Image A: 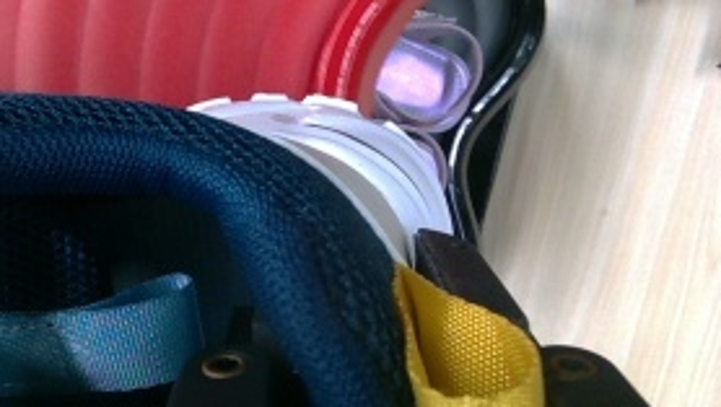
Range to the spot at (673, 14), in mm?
440 millimeters.

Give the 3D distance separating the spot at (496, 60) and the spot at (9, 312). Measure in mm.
339 millimeters.

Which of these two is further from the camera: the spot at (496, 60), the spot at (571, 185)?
The spot at (571, 185).

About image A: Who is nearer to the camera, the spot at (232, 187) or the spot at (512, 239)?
The spot at (232, 187).

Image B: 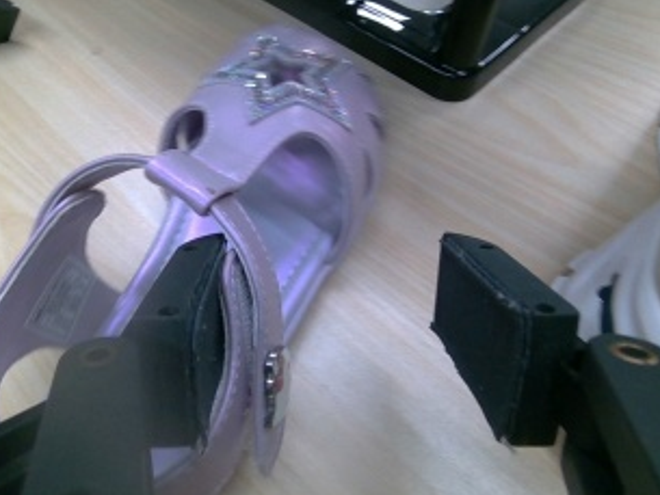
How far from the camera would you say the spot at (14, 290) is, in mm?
103 millimeters.

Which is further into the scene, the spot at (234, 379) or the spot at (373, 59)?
The spot at (373, 59).

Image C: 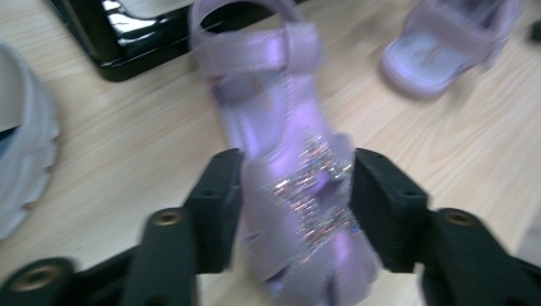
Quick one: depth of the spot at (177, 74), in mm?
185 millimeters.

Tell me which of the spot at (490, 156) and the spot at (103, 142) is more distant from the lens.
The spot at (490, 156).

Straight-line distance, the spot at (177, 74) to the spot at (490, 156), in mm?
229 millimeters.

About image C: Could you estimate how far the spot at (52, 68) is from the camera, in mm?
171 millimeters.

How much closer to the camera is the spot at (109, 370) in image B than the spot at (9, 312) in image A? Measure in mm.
24 millimeters.

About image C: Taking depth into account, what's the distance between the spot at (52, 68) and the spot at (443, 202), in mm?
260 millimeters.

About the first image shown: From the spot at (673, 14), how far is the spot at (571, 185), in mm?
140 millimeters.

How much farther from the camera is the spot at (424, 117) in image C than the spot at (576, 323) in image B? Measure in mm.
132 millimeters.

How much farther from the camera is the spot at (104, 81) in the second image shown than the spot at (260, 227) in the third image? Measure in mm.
104 millimeters.

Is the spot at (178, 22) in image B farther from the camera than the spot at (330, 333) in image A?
Yes.

